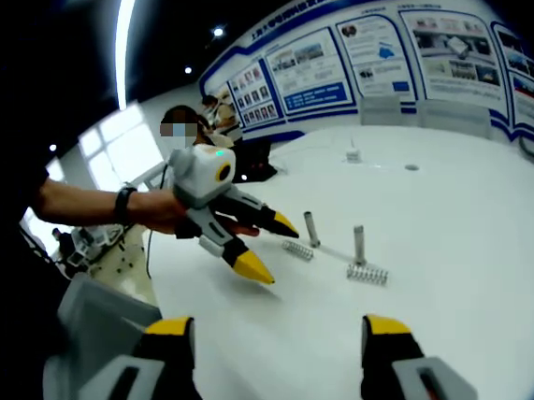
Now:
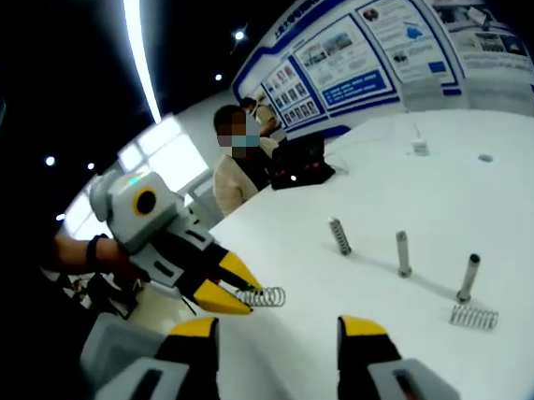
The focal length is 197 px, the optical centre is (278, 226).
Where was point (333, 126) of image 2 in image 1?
[289, 131]
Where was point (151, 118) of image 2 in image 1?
[117, 104]
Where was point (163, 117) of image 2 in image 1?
[128, 104]
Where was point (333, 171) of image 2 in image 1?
[275, 171]
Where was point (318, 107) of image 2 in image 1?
[277, 111]
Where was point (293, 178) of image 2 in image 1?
[243, 176]
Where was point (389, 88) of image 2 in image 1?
[349, 100]
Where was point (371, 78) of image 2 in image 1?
[334, 89]
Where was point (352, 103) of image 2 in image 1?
[310, 110]
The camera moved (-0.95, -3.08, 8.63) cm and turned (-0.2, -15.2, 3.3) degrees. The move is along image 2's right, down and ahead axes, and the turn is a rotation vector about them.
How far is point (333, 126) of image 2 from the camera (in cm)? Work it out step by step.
Same point in image 1: (289, 131)
Lens distortion: too large to triangulate
Depth by eye ≈ 261.1 cm
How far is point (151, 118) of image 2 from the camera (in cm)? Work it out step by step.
Same point in image 1: (117, 104)
Lens distortion: too large to triangulate
Depth by eye ≈ 322.8 cm
